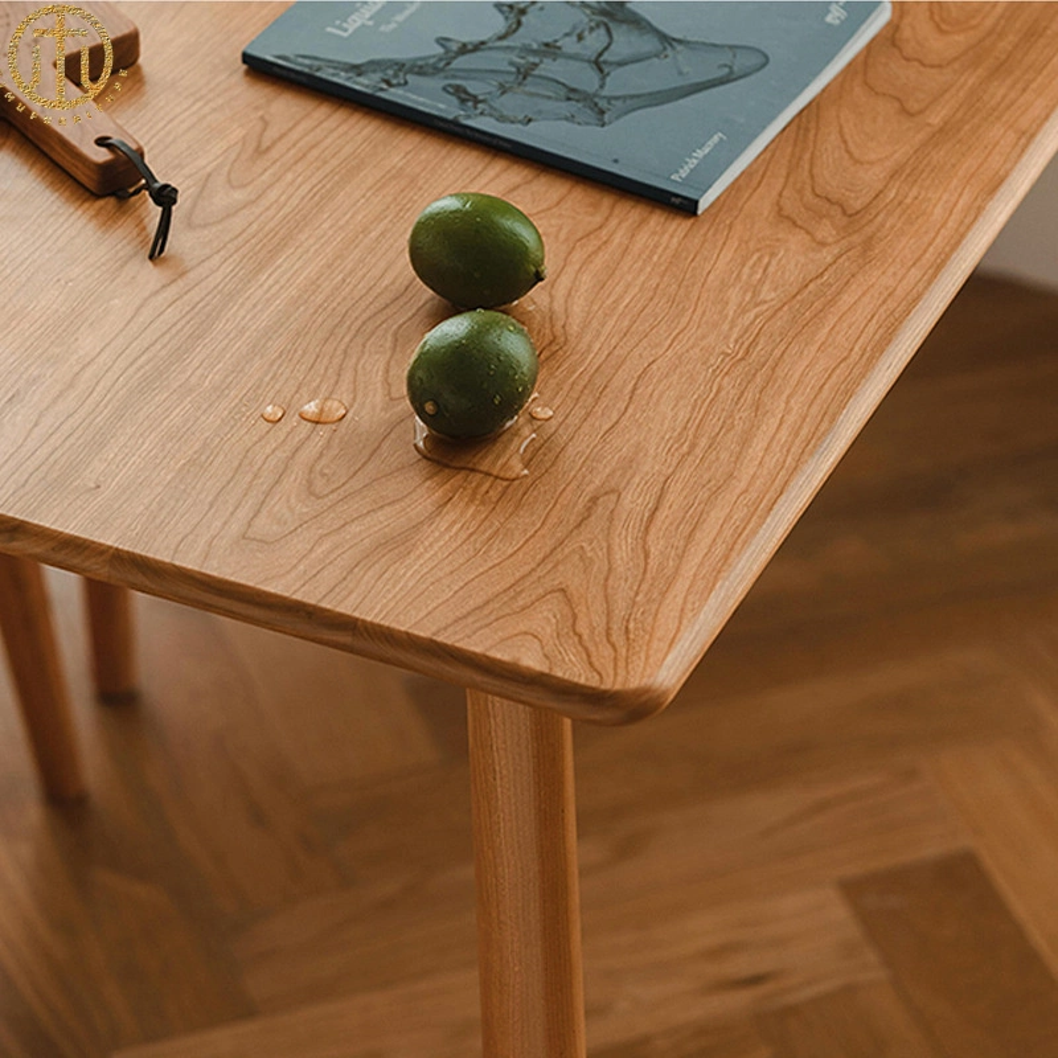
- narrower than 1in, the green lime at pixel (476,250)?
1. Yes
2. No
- 2
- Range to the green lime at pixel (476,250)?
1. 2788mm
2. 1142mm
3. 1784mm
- 2
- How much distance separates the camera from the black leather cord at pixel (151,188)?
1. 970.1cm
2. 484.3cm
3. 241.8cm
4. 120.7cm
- 4
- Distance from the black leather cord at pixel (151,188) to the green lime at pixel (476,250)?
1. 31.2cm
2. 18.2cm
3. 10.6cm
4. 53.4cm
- 2
